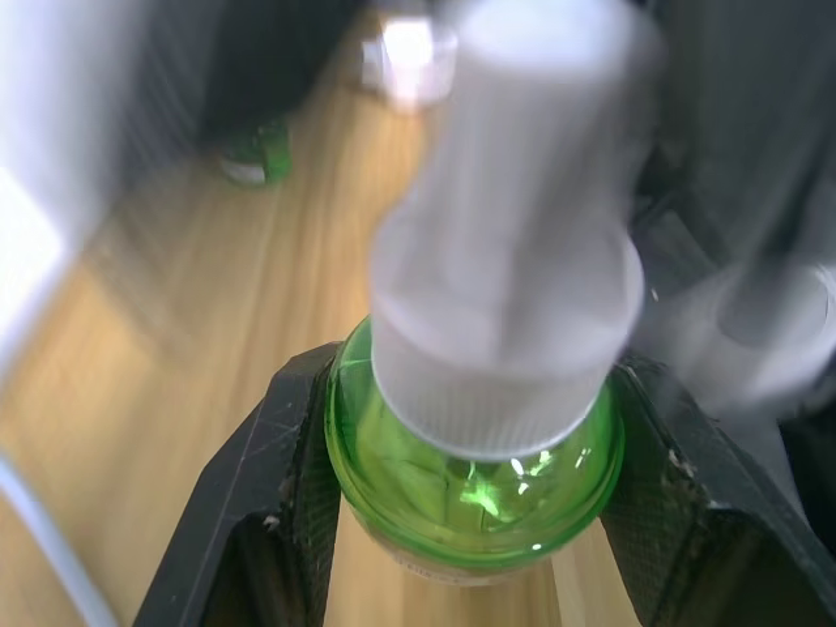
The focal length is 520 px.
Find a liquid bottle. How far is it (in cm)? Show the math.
Position in the image: (474, 431)
Edges: (371, 270), (638, 304)
Apparent size = sqrt((638 - 371)**2 + (304 - 270)**2) = 269 px
True size ~ 3.2 cm
Depth = focal length * true size / apparent size = 520 * 3.2 / 269 = 6.2 cm
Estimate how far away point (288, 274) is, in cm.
27.1
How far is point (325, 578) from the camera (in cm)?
7.2
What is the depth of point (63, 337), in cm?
23.4
